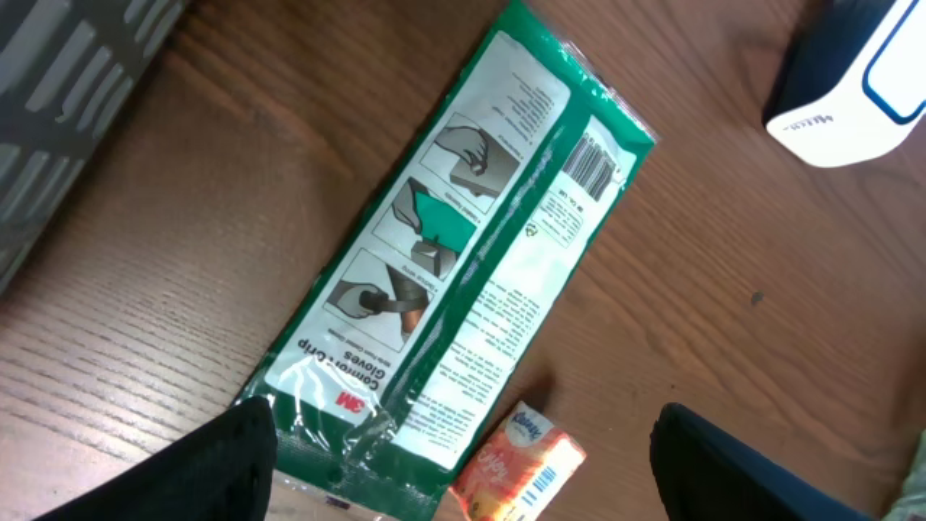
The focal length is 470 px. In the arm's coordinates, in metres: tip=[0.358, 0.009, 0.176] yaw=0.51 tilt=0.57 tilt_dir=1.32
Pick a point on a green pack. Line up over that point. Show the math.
Green pack: at (391, 361)
Spot straight below the gripper: (335, 305)
Error right in the image ≈ 0.031 m
Error up in the image ≈ -0.033 m
Image right, in the arm's axes = (cos(yaw), sin(yaw)) = (cos(0.51), sin(0.51)) = (0.873, 0.488)
Image up, in the arm's axes = (-sin(yaw), cos(yaw)) = (-0.488, 0.873)
Move = error right × image right + error up × image up = 0.031 × (0.873, 0.488) + (-0.033) × (-0.488, 0.873) = (0.043, -0.014) m
New position = tip + move = (0.358, 0.009) + (0.043, -0.014) = (0.401, -0.005) m
Length of the move = √(0.043² + (-0.014)²) = 0.045 m
Lined up to begin with (within 0.02 m)? 0.045 ≥ 0.02, so no
